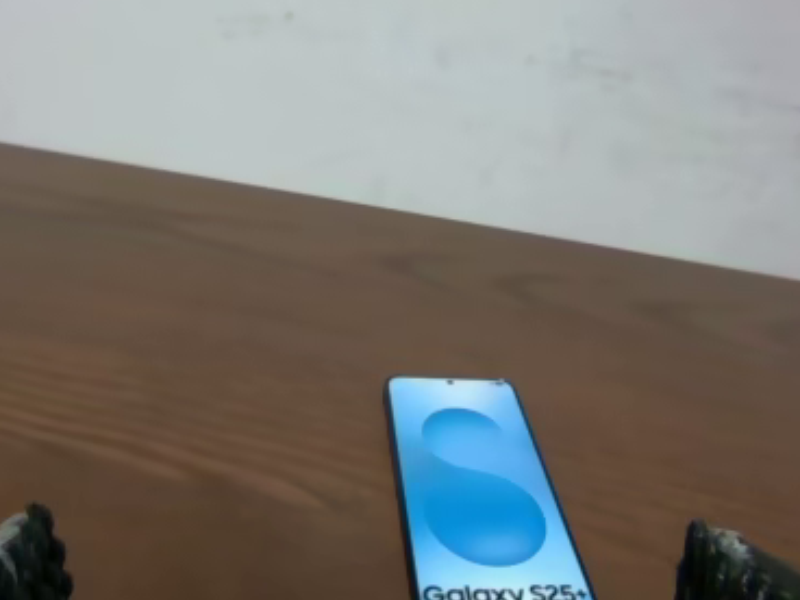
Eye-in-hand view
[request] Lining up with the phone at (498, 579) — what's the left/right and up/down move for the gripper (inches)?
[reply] 2.0 in right; 6.0 in down
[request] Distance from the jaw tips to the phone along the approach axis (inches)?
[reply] 5.6 in
